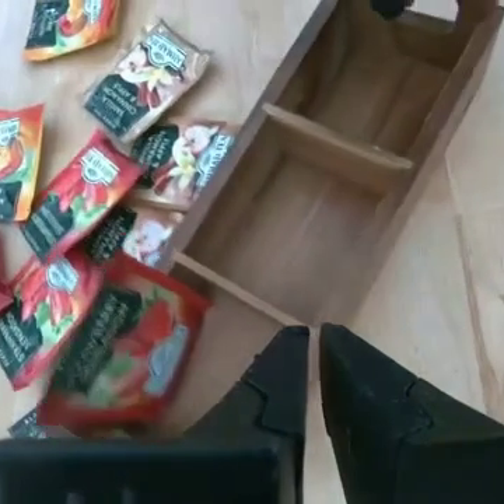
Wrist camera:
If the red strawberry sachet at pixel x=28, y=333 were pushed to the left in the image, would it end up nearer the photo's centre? No
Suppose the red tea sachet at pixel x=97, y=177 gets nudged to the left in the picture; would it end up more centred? No
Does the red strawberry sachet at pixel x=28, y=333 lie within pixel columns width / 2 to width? No
